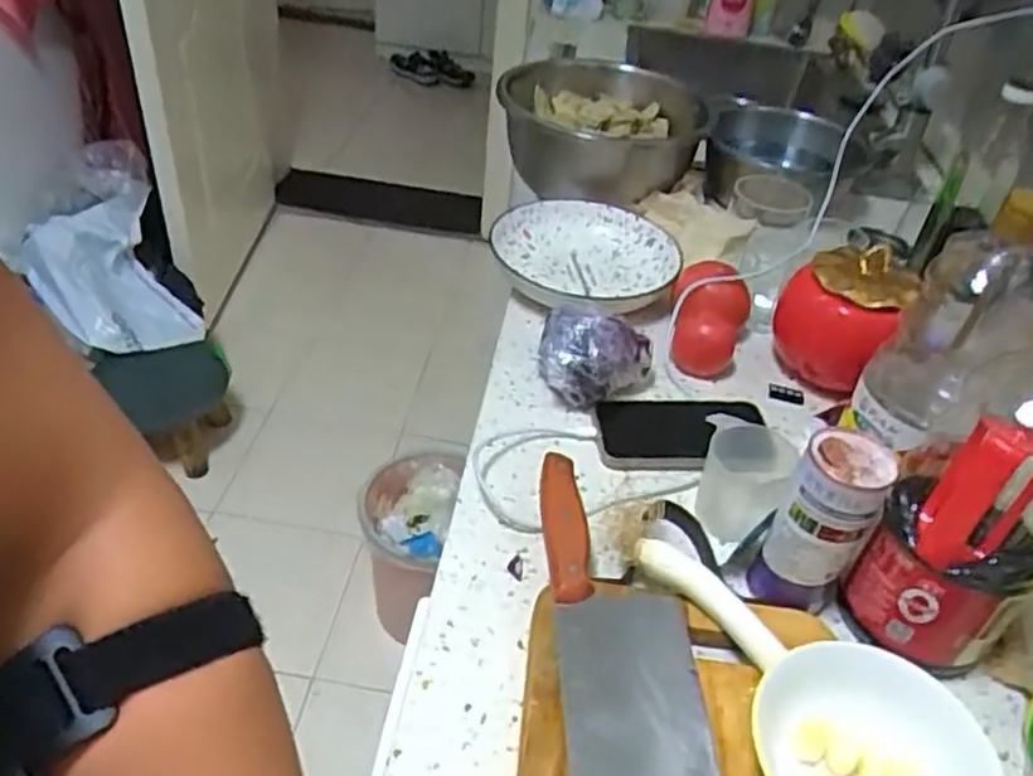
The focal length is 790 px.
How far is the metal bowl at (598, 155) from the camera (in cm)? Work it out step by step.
Opposite edges: (506, 129), (708, 129)
Real size ≈ 24.8 cm
Apparent size = 708 − 506 = 202 px
Distance = focal length × real size / apparent size = 790 × 24.8 / 202 = 97.0 cm
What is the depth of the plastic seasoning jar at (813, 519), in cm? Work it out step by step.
Opposite edges: (865, 434), (783, 606)
Real size ≈ 12.5 cm
Apparent size = √((865 − 783)² + (606 − 434)²) = 191 px
Distance = focal length × real size / apparent size = 790 × 12.5 / 191 = 51.7 cm
